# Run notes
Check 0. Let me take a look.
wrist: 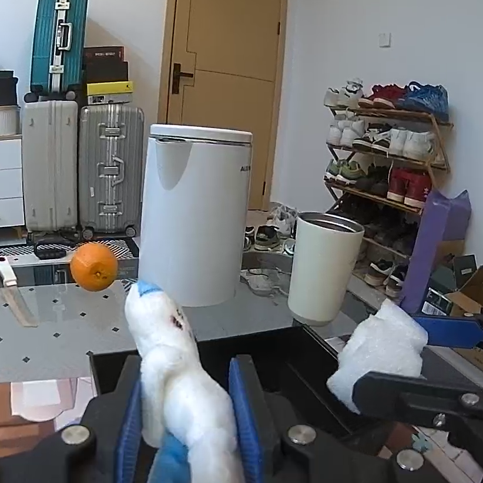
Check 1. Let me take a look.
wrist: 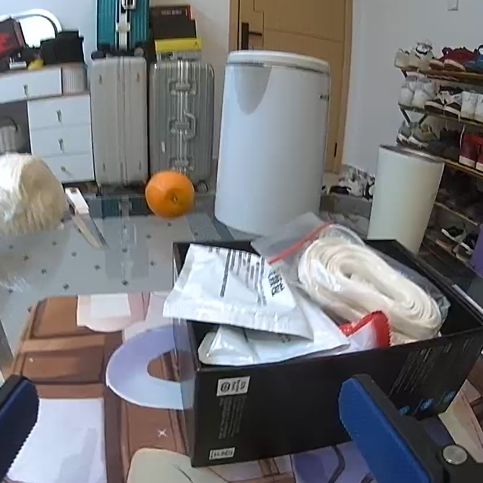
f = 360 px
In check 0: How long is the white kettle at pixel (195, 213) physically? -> Approximately 0.225 meters.
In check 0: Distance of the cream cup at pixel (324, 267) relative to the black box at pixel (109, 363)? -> I get 0.276 meters.
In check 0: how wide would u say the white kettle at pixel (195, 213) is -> 0.134 meters wide.
